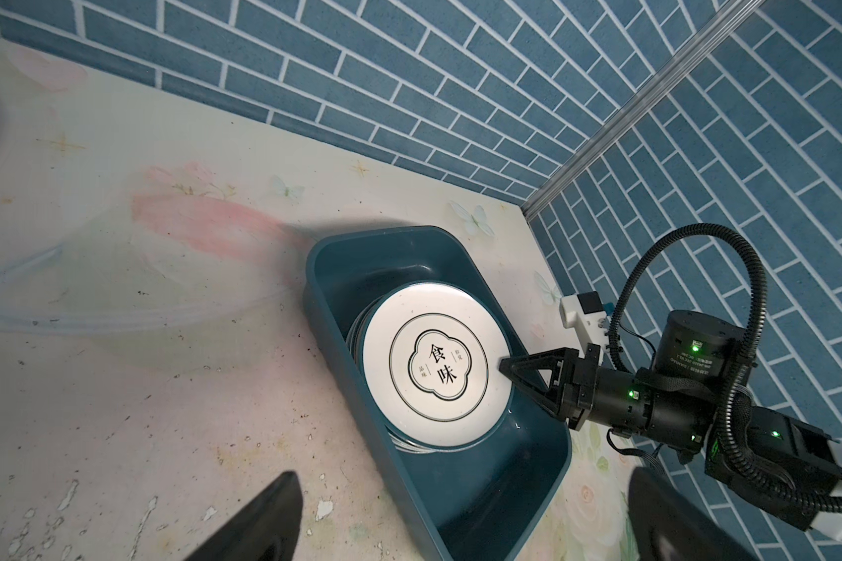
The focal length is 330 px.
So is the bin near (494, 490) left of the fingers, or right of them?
Right
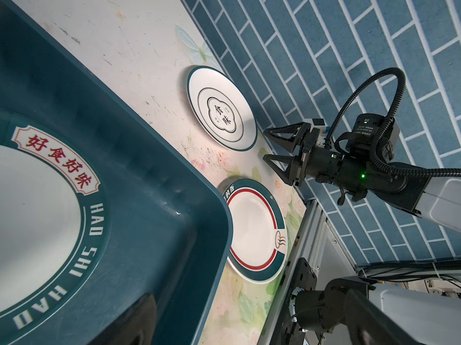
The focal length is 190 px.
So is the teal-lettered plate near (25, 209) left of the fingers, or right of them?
Left
